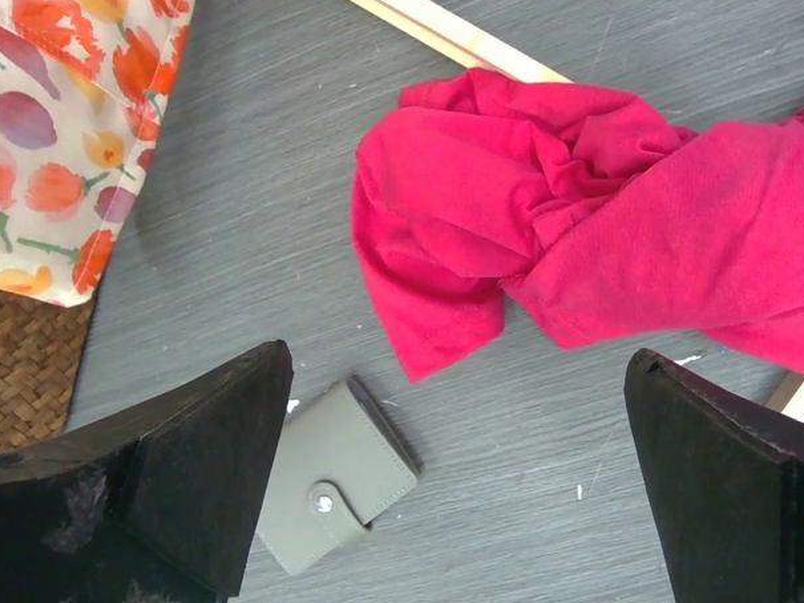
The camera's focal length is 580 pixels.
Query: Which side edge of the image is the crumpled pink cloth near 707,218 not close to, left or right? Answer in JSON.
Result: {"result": "left"}
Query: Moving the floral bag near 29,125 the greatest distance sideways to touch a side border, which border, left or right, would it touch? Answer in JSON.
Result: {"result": "right"}
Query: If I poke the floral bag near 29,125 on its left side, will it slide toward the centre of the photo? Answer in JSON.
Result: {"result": "yes"}
